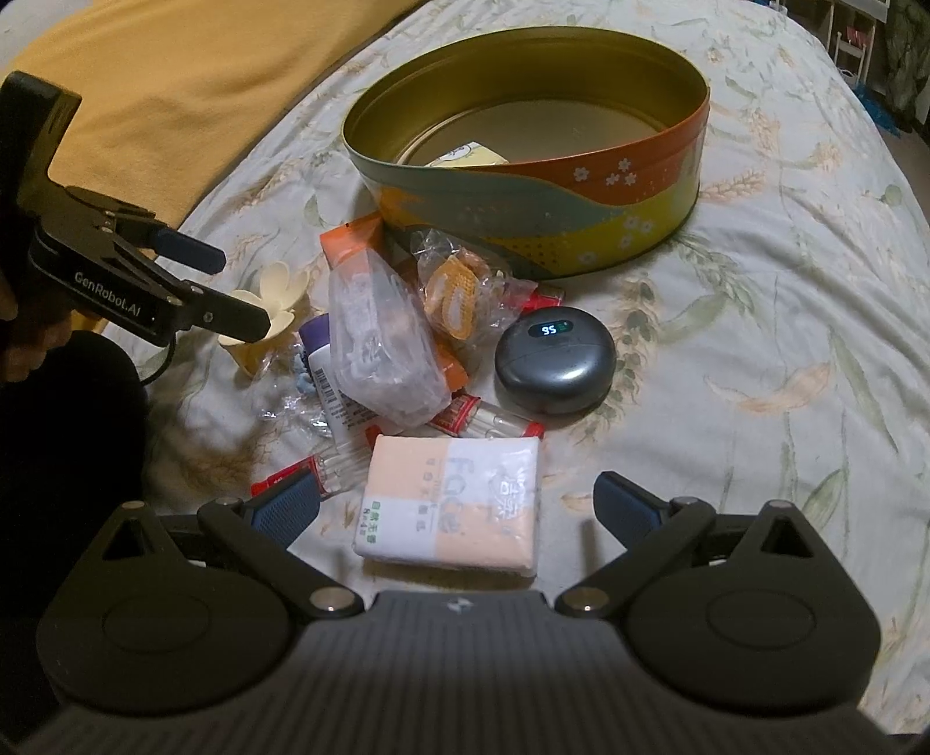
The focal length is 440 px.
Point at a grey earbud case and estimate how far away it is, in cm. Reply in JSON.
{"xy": [555, 365], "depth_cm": 19.6}
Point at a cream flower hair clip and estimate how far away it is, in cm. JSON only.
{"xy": [278, 290], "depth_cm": 26.1}
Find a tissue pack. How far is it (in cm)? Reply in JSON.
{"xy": [453, 506], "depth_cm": 15.6}
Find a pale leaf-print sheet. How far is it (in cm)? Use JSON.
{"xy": [785, 349], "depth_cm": 18.5}
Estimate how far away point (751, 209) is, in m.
0.238
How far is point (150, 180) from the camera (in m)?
0.345
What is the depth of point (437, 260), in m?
0.214
